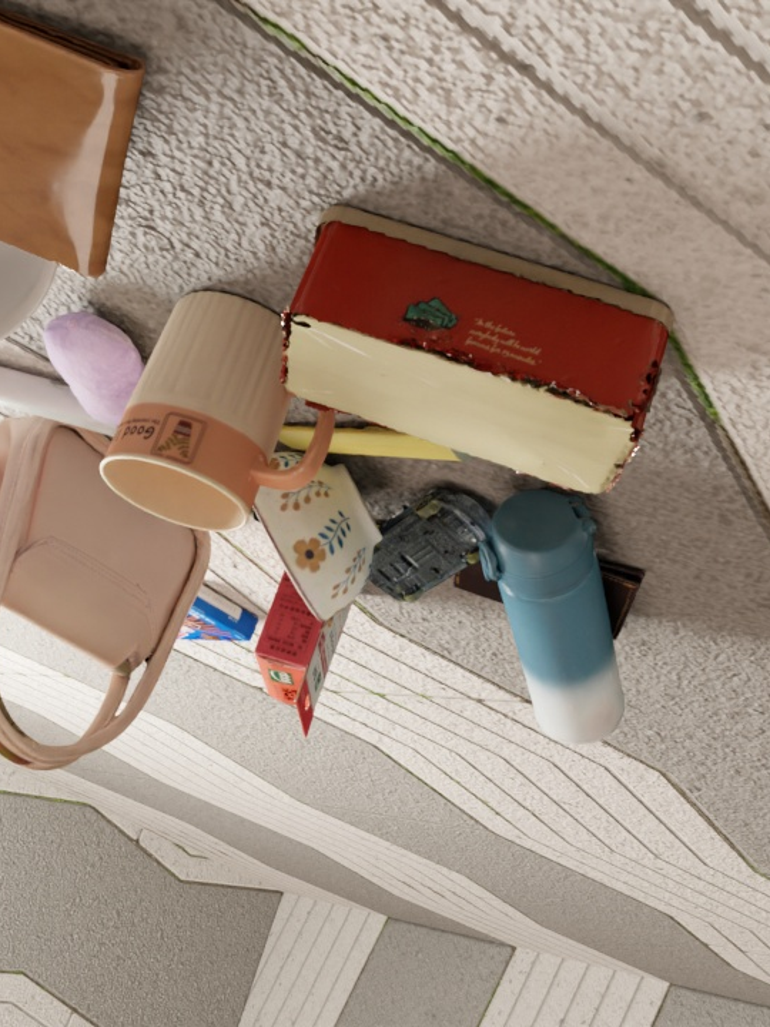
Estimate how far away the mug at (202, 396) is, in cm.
70.1
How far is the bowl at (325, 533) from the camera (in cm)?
83.6
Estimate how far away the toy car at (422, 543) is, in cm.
86.1
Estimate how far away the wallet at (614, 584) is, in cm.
89.0
